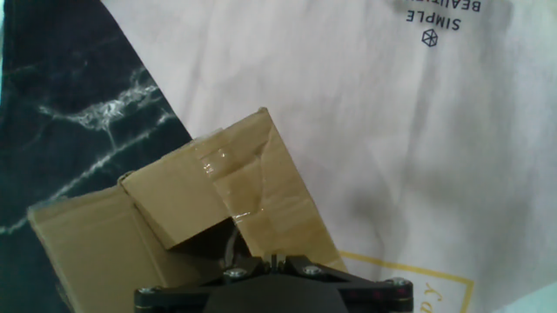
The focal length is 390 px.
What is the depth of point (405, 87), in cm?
39.0
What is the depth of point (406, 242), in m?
0.382
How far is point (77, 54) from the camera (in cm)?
40.5
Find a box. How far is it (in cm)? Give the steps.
Position in the image: (113, 233)
Opposite edges: (66, 294), (305, 188)
Size in the image = sqrt((305 - 66)**2 + (294 - 188)**2) = 261 px
Physical size ~ 14.3 cm
Depth = focal length * physical size / size in the image = 390 * 14.3 / 261 = 21.4 cm
